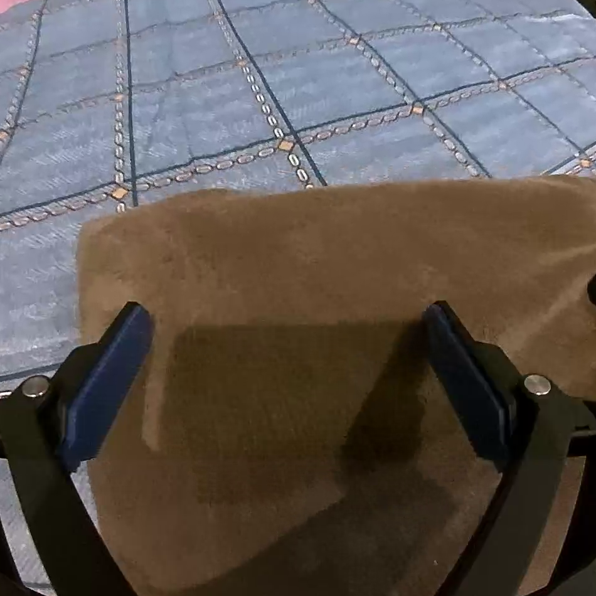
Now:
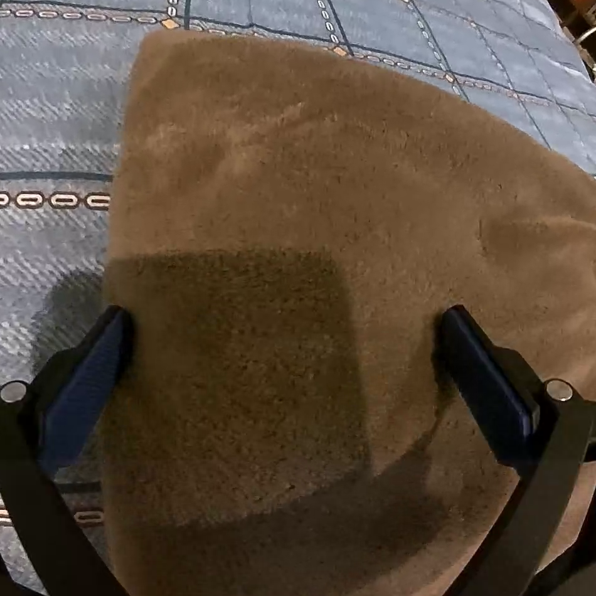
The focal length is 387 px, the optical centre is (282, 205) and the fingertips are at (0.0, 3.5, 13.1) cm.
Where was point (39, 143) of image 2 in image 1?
[43, 341]
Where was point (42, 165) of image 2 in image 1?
[49, 360]
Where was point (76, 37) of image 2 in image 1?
[49, 237]
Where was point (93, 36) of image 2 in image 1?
[61, 231]
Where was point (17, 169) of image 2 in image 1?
[33, 366]
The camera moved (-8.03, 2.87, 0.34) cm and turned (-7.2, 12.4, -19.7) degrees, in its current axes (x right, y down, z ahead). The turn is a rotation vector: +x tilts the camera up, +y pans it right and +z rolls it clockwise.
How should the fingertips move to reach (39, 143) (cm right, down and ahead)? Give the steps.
In image 1: (43, 341)
Lens distortion: too large to triangulate
Estimated depth ≈ 15.0 cm
Right of the camera ≈ -11.2 cm
Down from the camera ≈ -2.8 cm
From the fingertips = (right, down, depth) - fingertips = (-11.2, -2.8, 15.0) - (0.0, 3.5, 13.1) = (-11.2, -6.3, 1.9) cm
Between the fingers? no
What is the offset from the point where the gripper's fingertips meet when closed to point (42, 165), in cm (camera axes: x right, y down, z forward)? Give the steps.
In image 1: (49, 360)
Lens distortion: too large to triangulate
Estimated depth ≈ 14.6 cm
Right of the camera ≈ -10.6 cm
Down from the camera ≈ -1.7 cm
From the fingertips = (right, down, depth) - fingertips = (-10.6, -1.7, 14.6) - (0.0, 3.5, 13.1) = (-10.6, -5.2, 1.5) cm
Between the fingers? no
